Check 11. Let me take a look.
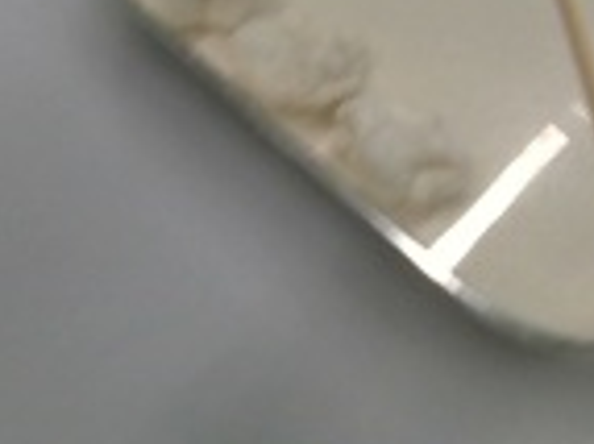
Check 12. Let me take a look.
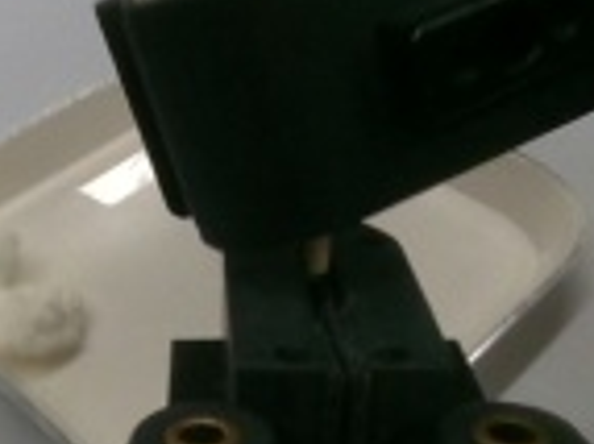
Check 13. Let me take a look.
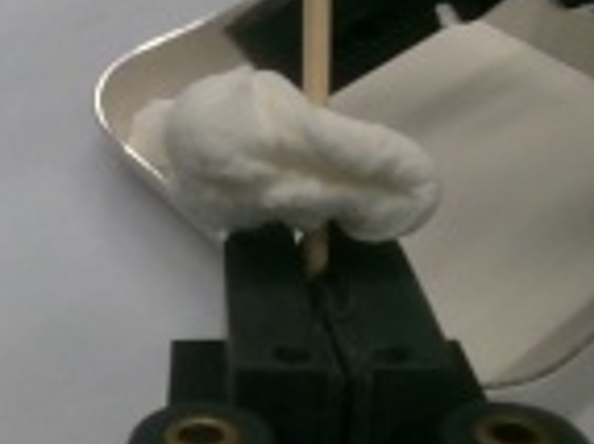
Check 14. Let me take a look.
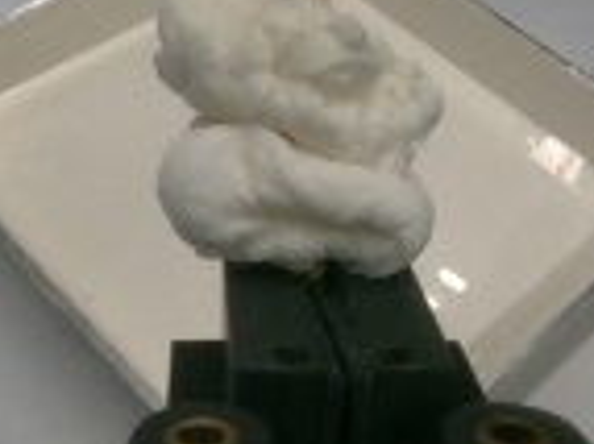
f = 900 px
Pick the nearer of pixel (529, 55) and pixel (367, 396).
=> Pixel (367, 396)
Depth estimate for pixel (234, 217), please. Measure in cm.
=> 10.0 centimetres
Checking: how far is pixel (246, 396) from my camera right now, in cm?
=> 8.1 centimetres
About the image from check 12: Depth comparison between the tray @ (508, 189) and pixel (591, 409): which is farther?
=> The tray @ (508, 189)
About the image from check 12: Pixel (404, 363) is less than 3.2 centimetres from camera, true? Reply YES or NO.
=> NO
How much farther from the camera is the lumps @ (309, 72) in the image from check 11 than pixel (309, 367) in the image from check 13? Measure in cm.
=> 10.6 centimetres
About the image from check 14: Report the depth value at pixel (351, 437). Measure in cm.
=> 8.3 centimetres
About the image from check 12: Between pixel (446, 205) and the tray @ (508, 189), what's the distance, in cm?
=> 1.9 centimetres
